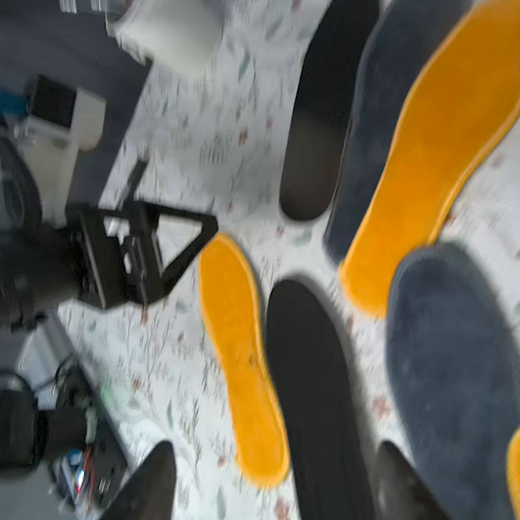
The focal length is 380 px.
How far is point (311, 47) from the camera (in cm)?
38.9
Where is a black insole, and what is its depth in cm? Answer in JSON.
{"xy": [326, 84], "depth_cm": 36.3}
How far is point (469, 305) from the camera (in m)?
0.244
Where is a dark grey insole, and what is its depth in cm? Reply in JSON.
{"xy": [432, 1], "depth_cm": 30.8}
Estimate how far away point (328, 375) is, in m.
0.303
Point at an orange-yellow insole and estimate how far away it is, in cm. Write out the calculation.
Location: (466, 100)
Endpoints: (399, 117), (475, 168)
Size in the image = √((475 − 399)² + (168 − 117)²) = 92 px
Physical size ≈ 6.8 cm
Distance = focal length × physical size ÷ size in the image = 380 × 6.8 ÷ 92 = 28.1 cm
